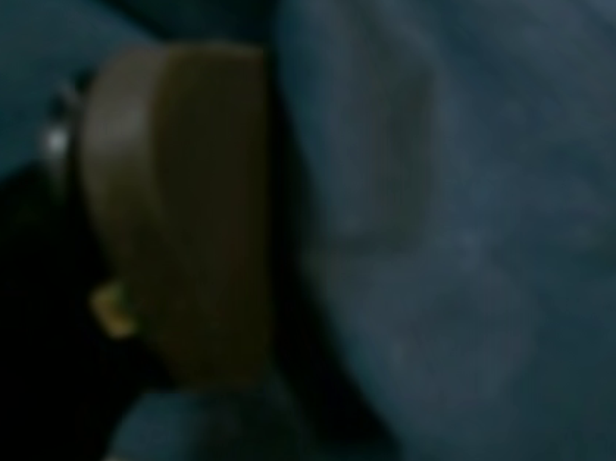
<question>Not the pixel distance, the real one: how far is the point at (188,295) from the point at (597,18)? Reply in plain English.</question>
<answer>Measured in 3D, the distance from the point at (188,295) to the point at (597,18) is 2.3 inches.</answer>
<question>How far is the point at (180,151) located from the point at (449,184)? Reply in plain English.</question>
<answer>The point at (449,184) lies at a distance from the point at (180,151) of about 1.4 inches.</answer>
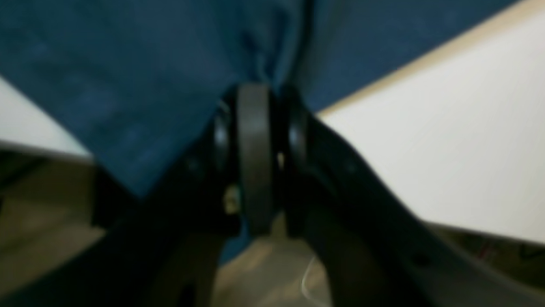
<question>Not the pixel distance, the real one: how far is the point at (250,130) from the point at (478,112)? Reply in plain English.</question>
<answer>Measured in 3D, the distance from the point at (250,130) to the point at (478,112) is 3.3 inches.</answer>
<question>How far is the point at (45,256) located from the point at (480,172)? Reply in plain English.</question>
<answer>The point at (480,172) lies at a distance from the point at (45,256) of about 41.8 inches.</answer>
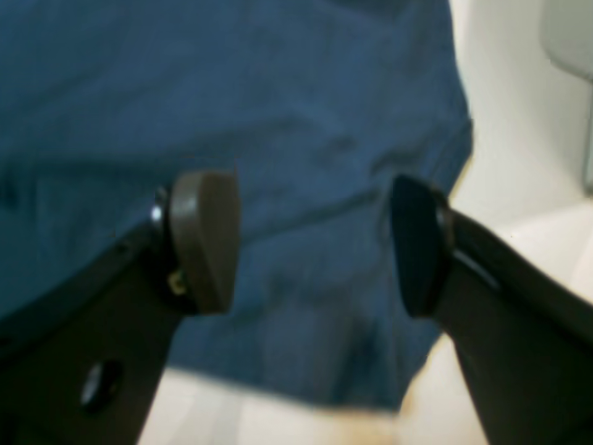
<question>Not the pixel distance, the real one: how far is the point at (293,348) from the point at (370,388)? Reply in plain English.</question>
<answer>Measured in 3D, the distance from the point at (293,348) to the point at (370,388) is 2.2 inches.</answer>
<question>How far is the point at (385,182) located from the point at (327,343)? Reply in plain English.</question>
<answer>The point at (327,343) lies at a distance from the point at (385,182) of about 4.4 inches.</answer>
